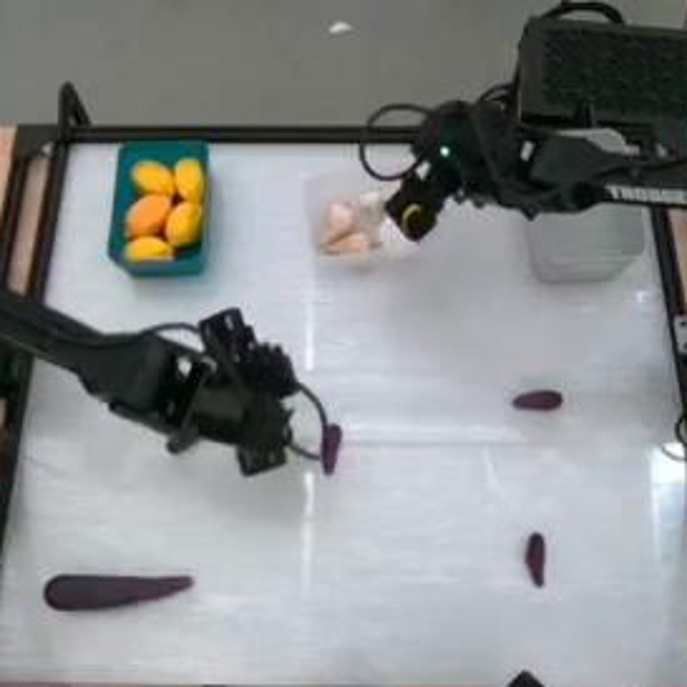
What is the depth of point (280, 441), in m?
0.868
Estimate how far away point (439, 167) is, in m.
0.915
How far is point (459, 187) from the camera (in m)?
0.907
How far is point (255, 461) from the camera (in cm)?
86.0
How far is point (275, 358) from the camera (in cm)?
83.3
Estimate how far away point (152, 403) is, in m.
0.726
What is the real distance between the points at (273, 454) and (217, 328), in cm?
14.9
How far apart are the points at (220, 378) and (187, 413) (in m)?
0.085
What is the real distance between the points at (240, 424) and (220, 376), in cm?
10.6
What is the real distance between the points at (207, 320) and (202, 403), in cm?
16.2
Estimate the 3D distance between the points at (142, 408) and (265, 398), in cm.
11.4
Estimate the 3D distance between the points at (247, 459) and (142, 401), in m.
0.188
